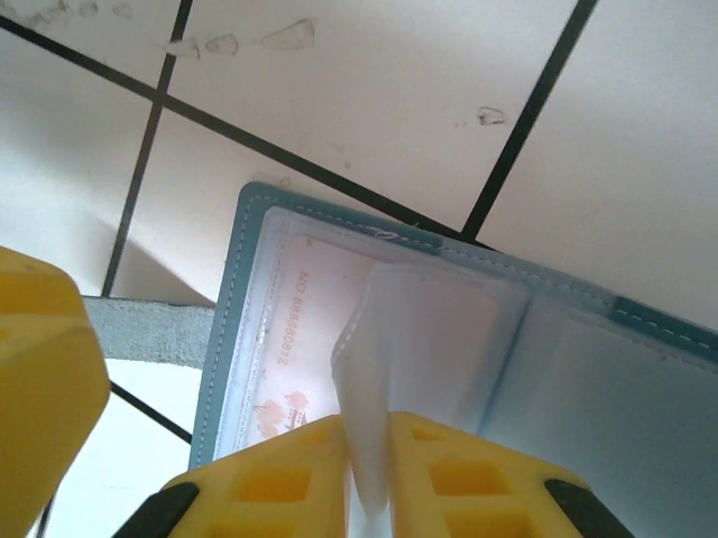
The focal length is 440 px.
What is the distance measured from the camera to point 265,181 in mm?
126

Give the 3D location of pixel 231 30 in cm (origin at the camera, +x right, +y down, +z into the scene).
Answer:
(-3.5, -6.7, 12.2)

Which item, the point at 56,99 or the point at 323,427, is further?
the point at 56,99

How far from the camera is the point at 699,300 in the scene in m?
0.099

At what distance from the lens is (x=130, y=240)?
144 millimetres

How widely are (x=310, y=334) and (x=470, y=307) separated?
4.6cm

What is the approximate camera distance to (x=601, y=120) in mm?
99

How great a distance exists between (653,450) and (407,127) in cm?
9.9

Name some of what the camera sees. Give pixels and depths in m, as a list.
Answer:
- card holder (224, 325): 0.138 m
- pale card (297, 336): 0.129 m

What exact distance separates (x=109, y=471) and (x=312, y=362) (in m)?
0.101

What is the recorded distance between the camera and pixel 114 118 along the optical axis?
138mm

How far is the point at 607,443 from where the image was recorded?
0.107 metres

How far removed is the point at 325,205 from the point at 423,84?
1.56 inches

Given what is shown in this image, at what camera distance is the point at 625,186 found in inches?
3.92

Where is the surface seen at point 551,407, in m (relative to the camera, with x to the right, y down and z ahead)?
(0.048, 0.033, 0.110)

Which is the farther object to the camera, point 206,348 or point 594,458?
point 206,348

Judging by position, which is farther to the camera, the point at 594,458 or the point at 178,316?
the point at 178,316

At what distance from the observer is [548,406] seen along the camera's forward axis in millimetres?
110
